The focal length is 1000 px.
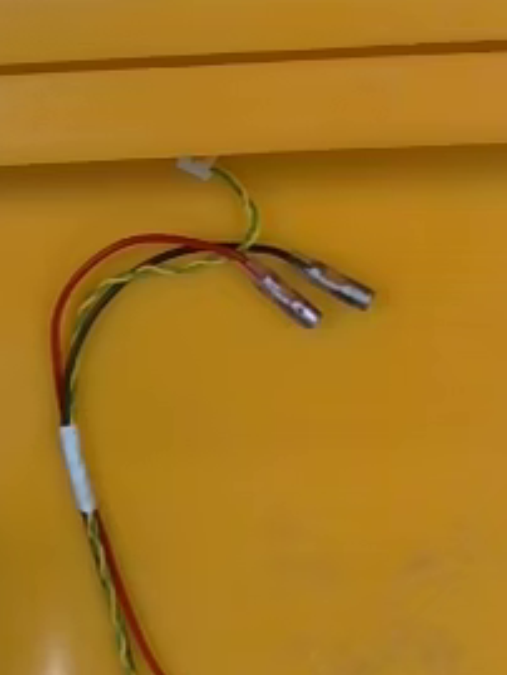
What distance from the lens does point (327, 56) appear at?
16.3cm

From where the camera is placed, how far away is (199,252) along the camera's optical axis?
238 mm

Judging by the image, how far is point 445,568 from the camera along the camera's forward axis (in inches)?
10.16

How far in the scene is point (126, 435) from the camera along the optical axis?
255 millimetres

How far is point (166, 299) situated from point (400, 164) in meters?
0.07

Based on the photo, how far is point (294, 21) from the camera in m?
0.16

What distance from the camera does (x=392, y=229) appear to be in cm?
23.3

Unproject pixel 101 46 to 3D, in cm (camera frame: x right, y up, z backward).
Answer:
(-2.5, 4.8, -16.6)

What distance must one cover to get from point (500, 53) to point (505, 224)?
7.7cm

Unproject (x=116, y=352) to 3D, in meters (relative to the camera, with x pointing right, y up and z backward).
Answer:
(-0.033, -0.004, -0.248)

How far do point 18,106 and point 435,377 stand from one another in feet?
0.40

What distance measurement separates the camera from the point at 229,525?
0.852 ft

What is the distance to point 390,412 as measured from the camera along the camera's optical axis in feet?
0.81

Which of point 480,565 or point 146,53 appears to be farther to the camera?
point 480,565

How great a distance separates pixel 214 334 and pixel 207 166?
4.1 centimetres

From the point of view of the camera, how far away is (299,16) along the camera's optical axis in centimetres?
16.1

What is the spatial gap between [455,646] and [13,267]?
15.1cm

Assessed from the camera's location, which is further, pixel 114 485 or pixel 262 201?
pixel 114 485

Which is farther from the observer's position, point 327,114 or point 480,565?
point 480,565

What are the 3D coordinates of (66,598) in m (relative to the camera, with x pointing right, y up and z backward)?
(-0.049, -0.069, -0.270)

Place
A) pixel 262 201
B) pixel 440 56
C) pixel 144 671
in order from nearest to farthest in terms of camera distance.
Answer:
pixel 440 56 < pixel 262 201 < pixel 144 671

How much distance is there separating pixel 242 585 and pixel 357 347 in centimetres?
7.3

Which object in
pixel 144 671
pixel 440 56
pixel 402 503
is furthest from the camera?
pixel 144 671
